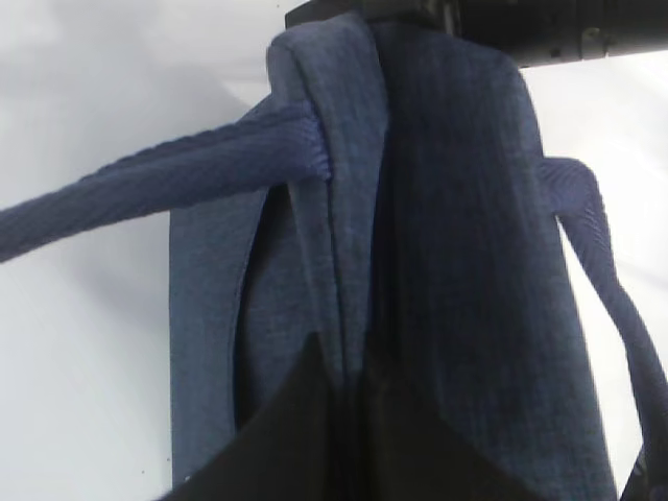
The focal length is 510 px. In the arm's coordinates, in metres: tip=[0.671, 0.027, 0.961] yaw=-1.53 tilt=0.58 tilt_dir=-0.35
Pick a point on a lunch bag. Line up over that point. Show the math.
Lunch bag: pixel (416, 260)
Spot straight below the gripper: (262, 340)
Offset right in the picture ≈ 0.014 m
Offset up in the picture ≈ 0.024 m
Picture right, in the arm's axes = (cos(yaw), sin(yaw)) = (cos(-1.53), sin(-1.53)) = (0.041, -0.999)
Picture up, in the arm's axes = (-sin(yaw), cos(yaw)) = (0.999, 0.041)
Move = offset right × picture right + offset up × picture up = 0.014 × (0.041, -0.999) + 0.024 × (0.999, 0.041) = (0.025, -0.013) m
Target = tip + move = (0.671, 0.027) + (0.025, -0.013) = (0.696, 0.014) m
Length of the move = √(0.025² + (-0.013)²) = 0.028 m
Lined up to begin with (within 0.02 m)? 0.028 ≥ 0.02, so no
